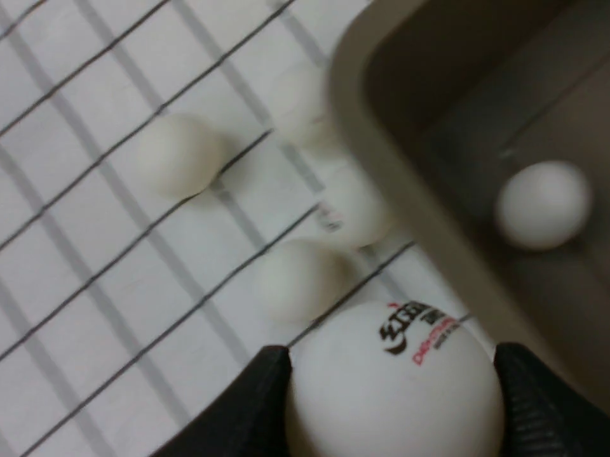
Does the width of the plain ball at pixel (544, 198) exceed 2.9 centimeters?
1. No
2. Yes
2. Yes
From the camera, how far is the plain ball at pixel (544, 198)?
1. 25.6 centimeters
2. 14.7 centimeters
1. 25.6 centimeters
